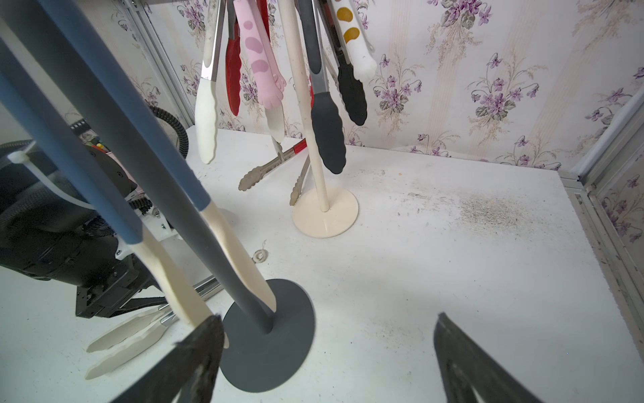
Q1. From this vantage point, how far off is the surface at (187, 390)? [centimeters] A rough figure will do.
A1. Somewhere near 8 cm.

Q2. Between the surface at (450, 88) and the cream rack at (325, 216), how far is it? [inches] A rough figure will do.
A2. Estimated: 16 in.

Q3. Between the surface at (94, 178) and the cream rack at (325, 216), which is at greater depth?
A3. The cream rack at (325, 216).

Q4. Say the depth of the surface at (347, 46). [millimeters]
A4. The camera is 265 mm from the surface at (347, 46).

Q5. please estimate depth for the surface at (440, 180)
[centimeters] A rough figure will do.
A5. Maybe 50 cm.

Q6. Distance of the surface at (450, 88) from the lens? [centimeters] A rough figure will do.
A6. 52 cm, roughly.

